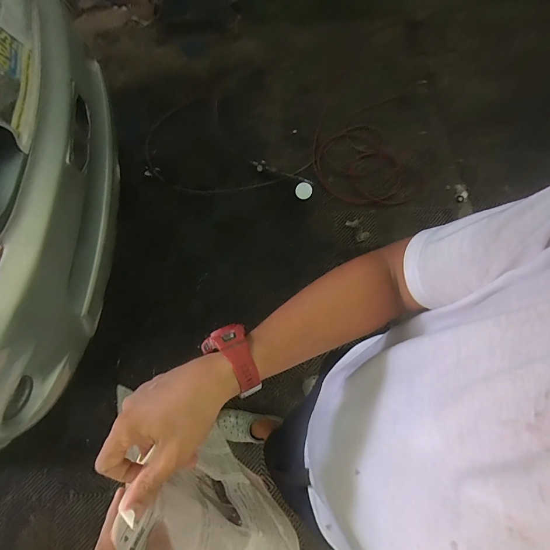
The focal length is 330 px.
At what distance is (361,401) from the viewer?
1.235 feet

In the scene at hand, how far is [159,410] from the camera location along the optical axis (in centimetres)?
30.2

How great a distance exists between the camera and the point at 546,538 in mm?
168

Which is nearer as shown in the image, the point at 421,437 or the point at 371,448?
the point at 421,437

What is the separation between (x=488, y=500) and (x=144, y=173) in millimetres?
1831

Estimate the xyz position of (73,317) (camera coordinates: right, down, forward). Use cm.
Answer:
(-56.7, 12.1, 91.8)

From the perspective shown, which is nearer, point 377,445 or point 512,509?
point 512,509

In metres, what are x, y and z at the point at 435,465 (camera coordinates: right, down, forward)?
(0.121, 0.144, 0.247)

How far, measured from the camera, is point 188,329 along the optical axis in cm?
177.5

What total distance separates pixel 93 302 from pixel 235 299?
0.896 metres

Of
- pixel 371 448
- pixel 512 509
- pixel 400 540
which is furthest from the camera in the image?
pixel 371 448

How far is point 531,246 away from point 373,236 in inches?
55.97

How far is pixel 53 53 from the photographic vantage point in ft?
2.863

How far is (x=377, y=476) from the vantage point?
0.304 metres

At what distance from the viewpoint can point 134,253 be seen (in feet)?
5.410

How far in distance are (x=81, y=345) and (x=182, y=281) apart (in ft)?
2.650

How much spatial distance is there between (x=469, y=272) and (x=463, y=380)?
0.094 meters

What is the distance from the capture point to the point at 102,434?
152.3 centimetres

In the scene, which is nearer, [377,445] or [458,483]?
[458,483]

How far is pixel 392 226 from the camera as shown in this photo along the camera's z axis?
5.332ft

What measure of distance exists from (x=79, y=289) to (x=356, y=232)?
1.198 metres

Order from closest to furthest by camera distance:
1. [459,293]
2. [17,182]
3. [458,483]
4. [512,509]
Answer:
[512,509] < [458,483] < [459,293] < [17,182]

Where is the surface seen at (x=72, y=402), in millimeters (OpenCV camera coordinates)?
(-926, 584, 1494)
